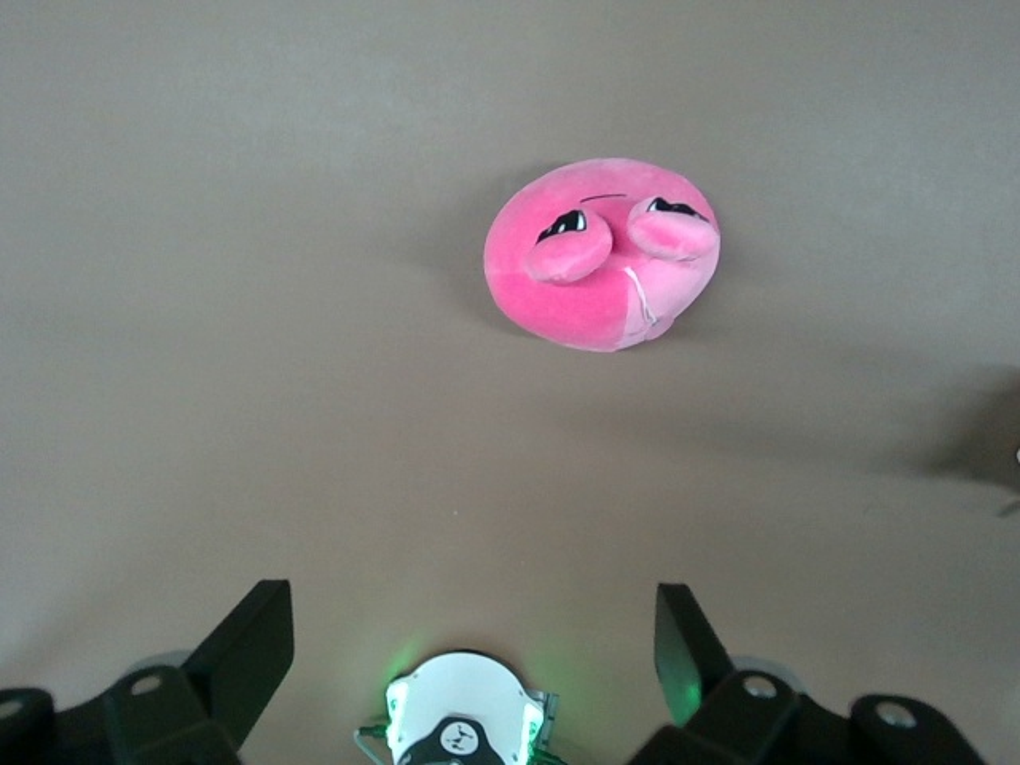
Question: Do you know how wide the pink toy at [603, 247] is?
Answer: 0.171 meters.

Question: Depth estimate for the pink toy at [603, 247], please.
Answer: 0.400 meters.

